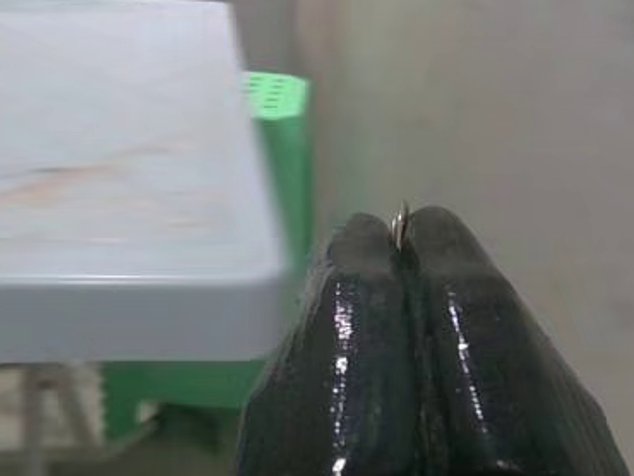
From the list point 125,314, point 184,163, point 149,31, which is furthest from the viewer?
point 149,31

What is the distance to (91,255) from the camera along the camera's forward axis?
1.030 ft

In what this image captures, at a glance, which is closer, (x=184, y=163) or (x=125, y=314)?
(x=125, y=314)

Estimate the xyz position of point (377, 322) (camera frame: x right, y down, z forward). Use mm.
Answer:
(6, 8, 69)

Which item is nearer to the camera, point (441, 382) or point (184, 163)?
point (441, 382)

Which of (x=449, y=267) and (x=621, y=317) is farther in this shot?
(x=621, y=317)

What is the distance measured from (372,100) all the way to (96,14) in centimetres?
36.2

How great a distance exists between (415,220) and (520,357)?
0.104ft

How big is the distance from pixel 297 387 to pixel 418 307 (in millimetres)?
17

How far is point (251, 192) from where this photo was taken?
39.2 cm

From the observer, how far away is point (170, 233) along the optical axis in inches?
13.34

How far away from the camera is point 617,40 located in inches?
14.87

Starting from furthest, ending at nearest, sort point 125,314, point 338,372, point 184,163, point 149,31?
point 149,31 > point 184,163 > point 125,314 > point 338,372

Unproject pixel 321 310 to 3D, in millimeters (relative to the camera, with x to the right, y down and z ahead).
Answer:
(0, 7, 71)

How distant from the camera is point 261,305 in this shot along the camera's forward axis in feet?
1.057

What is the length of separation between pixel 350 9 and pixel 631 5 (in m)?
0.740

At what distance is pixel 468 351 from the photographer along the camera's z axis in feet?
0.216

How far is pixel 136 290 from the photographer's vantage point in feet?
1.016

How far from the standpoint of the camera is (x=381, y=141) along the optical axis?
0.888 meters

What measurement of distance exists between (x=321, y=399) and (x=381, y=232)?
0.036 meters

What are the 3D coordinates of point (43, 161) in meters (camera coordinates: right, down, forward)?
(-0.158, -0.045, 0.403)

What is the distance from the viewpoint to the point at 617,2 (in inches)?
14.78

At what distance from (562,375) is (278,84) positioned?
1020 millimetres
